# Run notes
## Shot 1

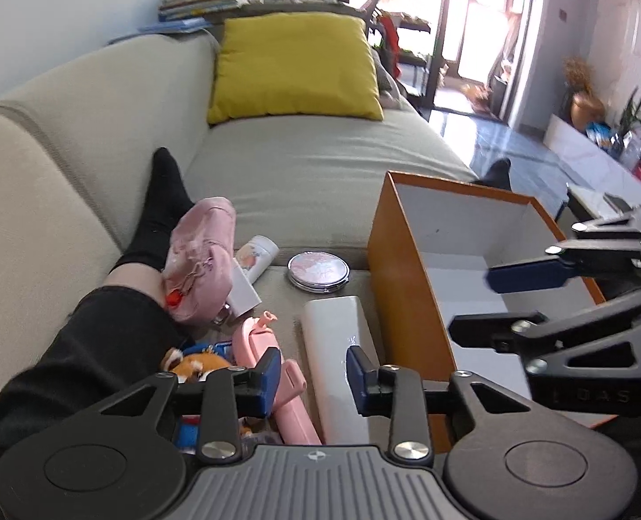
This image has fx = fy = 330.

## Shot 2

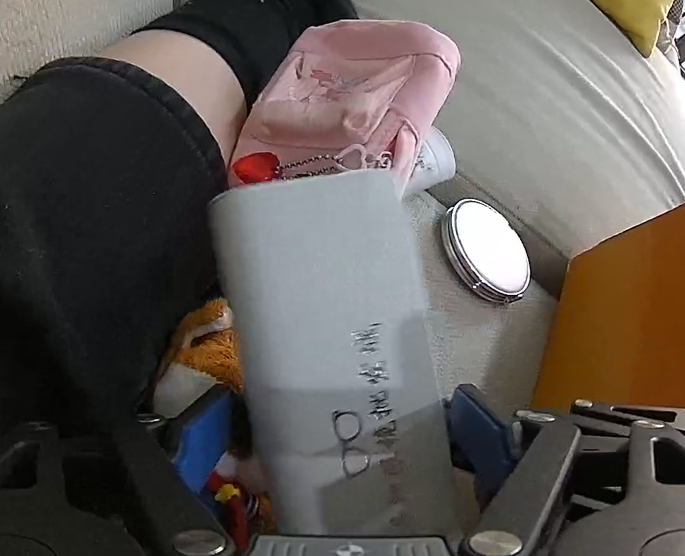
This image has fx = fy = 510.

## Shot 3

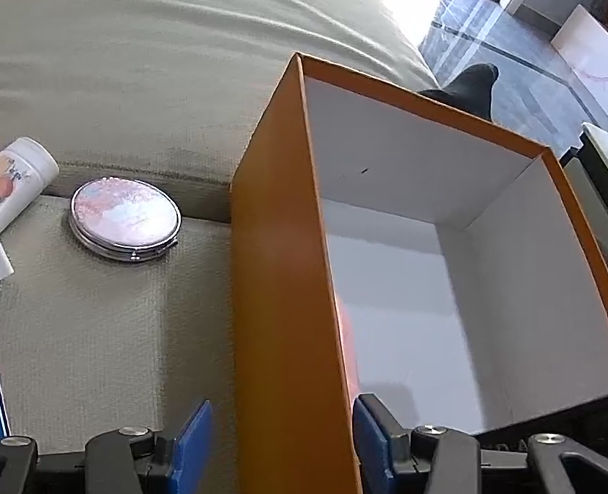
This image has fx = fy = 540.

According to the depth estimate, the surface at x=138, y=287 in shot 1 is 273 mm from the camera.
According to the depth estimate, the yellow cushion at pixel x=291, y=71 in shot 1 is 764 mm from the camera.
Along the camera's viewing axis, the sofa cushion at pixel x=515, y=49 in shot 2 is 383 mm out.
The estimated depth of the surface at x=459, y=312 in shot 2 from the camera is 262 mm.
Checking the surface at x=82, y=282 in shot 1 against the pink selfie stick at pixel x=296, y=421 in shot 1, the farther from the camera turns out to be the surface at x=82, y=282 in shot 1.
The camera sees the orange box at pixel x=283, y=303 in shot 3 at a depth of 250 mm.
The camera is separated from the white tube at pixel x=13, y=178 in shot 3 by 293 mm.
